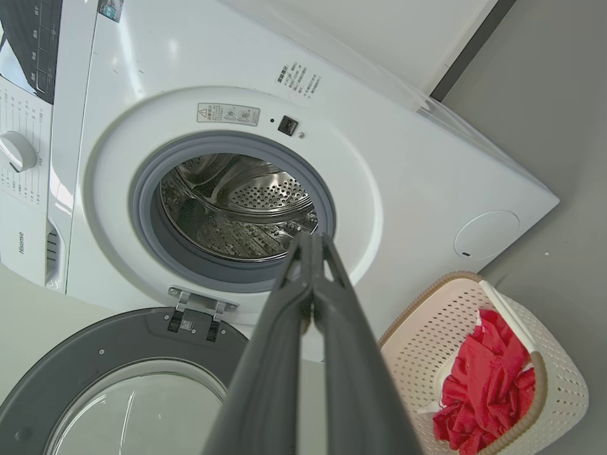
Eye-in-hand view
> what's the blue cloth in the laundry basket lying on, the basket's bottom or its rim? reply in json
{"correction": "the cloth in the basket is red, not blue", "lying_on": "it's down inside the basket, not on the rim"}
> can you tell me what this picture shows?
a gripper is in front of a white front-loading washing machine with its round door open, next to a light-coloured basket with red cloth in it.
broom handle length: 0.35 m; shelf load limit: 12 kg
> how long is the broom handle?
the broom handle is 0.35 m long.
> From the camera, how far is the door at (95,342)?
Looks like 529 millimetres.
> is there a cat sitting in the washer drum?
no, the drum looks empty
